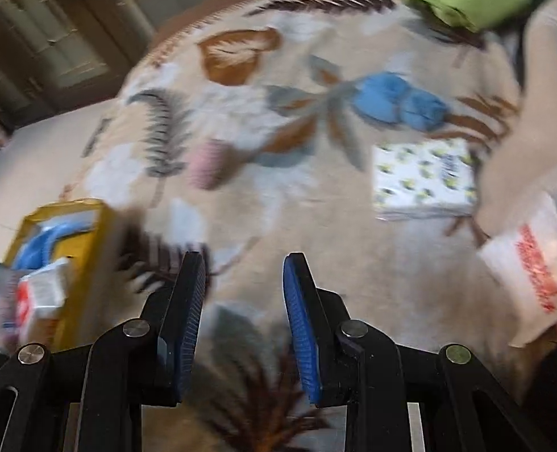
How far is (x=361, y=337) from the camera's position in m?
0.08

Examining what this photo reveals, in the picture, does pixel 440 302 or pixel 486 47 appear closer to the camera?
pixel 440 302

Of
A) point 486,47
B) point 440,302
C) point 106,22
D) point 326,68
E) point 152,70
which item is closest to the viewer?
point 440,302

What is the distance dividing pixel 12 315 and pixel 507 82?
1.597ft

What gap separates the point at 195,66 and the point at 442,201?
37.4 cm

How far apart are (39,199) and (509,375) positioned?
5.514 ft

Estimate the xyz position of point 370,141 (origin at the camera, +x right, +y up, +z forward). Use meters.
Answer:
(0.079, 0.071, 0.286)

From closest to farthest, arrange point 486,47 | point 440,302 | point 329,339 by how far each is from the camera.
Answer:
point 329,339, point 440,302, point 486,47

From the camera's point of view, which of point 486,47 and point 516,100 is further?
point 486,47

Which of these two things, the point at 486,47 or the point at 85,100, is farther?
the point at 85,100

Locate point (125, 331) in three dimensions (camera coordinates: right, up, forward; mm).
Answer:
(-36, -27, 76)

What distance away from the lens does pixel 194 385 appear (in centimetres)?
23.6

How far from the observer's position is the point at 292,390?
21.5 centimetres

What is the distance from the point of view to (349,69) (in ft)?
1.09

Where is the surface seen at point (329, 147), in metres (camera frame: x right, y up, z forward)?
(0.045, 0.067, 0.296)

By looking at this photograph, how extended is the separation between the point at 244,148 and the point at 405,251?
17.5 cm

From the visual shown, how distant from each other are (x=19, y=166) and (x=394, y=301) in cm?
216.2

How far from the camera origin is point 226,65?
401mm

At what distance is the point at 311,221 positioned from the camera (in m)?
0.27

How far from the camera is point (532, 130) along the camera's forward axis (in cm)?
19.0

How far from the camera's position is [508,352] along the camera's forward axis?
0.580 ft

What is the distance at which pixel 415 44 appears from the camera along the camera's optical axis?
314 millimetres

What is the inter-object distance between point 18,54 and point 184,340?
6.989 feet
